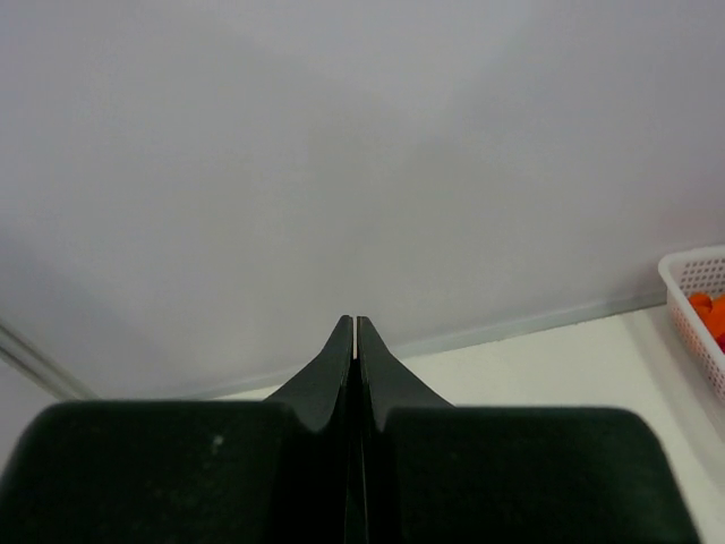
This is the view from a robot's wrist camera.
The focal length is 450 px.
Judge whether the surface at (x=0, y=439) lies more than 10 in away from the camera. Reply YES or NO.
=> YES.
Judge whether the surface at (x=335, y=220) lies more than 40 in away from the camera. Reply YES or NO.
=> NO.
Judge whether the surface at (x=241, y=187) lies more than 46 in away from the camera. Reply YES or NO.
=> NO.
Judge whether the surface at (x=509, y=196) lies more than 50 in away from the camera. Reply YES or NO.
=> NO.
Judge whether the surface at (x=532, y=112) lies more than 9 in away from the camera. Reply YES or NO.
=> YES.
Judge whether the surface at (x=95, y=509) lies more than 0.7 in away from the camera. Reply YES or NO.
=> YES.
